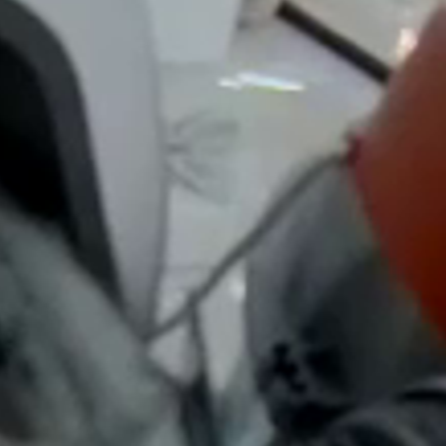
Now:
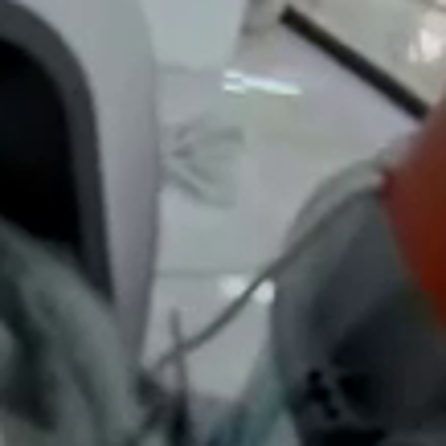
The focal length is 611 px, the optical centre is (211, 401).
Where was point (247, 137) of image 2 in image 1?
[243, 130]
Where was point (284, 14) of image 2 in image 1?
[280, 8]
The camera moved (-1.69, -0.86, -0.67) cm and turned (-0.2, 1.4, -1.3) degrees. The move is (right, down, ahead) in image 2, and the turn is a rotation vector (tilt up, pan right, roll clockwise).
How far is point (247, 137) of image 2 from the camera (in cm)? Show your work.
Match in image 1: (243, 130)
Lens distortion: too large to triangulate
Depth by eye ≈ 89.5 cm
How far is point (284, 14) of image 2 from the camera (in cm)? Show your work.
Match in image 1: (280, 8)
Lens distortion: too large to triangulate
Depth by eye ≈ 115.9 cm
